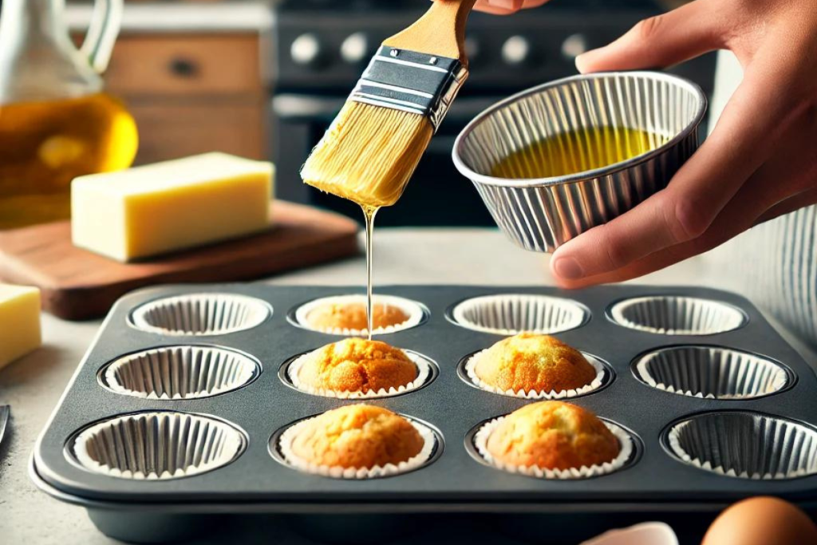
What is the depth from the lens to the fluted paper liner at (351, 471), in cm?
54.5
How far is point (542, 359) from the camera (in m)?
0.635
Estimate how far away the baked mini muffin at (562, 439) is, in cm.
55.9
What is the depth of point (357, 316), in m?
0.727
